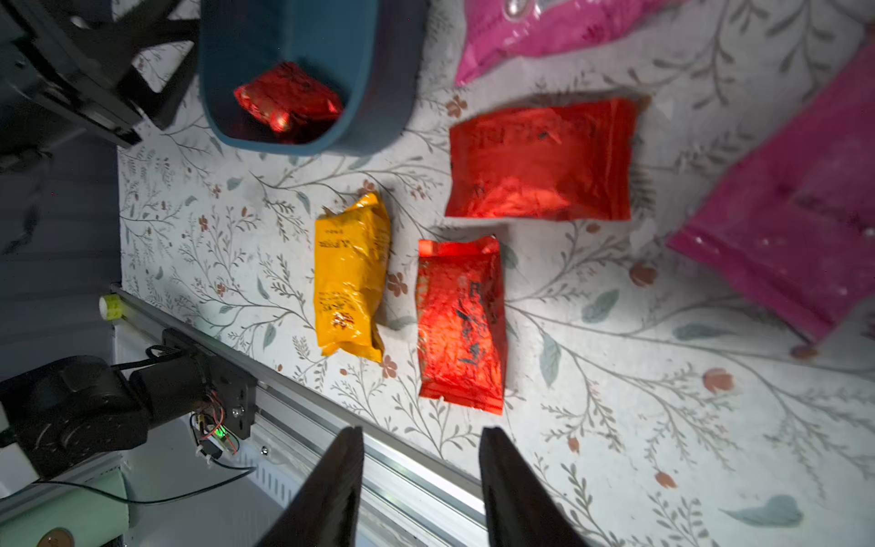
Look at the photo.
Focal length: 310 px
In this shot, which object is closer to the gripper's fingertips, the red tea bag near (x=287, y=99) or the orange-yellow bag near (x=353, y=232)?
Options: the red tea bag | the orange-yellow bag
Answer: the orange-yellow bag
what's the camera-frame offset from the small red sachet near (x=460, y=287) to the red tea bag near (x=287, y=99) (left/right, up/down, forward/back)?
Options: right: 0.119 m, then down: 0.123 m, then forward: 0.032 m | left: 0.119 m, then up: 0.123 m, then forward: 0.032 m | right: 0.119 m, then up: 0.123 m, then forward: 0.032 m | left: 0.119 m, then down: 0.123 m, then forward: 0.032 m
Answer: left: 0.119 m, then up: 0.123 m, then forward: 0.032 m
